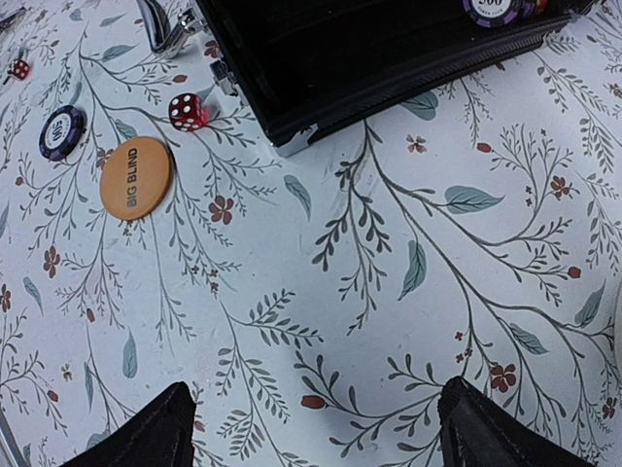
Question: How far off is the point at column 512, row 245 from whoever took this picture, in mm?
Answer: Close to 145 mm.

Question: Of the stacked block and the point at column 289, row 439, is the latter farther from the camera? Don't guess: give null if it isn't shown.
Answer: null

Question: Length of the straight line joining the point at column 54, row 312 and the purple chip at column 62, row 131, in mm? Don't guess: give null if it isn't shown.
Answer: It's about 118 mm.

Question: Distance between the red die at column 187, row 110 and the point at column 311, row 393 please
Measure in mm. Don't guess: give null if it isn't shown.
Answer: Estimated: 151 mm.

